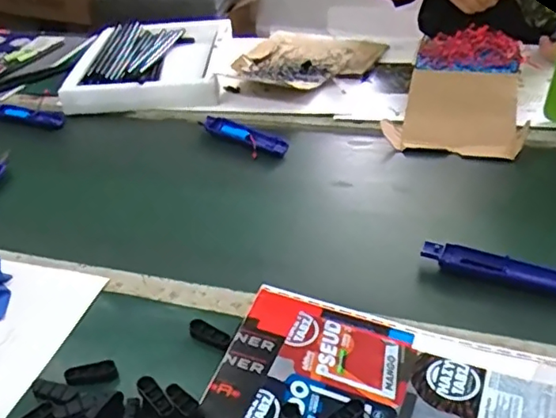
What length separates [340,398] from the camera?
1.537 feet

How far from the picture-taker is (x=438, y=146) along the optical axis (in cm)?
86.9

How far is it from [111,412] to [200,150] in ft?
1.830

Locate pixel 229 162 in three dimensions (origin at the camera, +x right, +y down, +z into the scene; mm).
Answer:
(-78, -73, 892)

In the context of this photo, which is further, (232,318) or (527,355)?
(232,318)

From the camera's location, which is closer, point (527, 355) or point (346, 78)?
point (527, 355)

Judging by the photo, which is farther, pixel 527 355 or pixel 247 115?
pixel 247 115

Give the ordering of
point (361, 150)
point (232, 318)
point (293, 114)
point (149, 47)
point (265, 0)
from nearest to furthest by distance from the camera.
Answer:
point (232, 318) < point (361, 150) < point (293, 114) < point (149, 47) < point (265, 0)

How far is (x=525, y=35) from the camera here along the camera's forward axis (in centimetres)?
107.3

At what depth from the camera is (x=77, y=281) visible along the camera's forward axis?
2.061ft

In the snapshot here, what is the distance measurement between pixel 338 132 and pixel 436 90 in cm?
17.3

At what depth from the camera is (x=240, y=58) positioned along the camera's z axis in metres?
1.167

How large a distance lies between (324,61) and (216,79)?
0.249 meters

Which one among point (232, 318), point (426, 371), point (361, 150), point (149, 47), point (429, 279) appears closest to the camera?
point (426, 371)

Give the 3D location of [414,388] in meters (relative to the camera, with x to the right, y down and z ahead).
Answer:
(0.118, 0.156, 0.485)

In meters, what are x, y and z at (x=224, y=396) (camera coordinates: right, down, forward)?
(-0.048, 0.166, 0.479)

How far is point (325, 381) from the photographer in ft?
1.603

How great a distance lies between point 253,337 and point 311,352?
5.8 centimetres

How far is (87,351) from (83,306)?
0.251 ft

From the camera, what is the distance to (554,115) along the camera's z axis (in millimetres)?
893

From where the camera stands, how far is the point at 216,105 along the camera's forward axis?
1.014 meters

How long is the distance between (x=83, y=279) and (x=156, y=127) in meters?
0.435

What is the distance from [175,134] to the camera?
3.212 feet
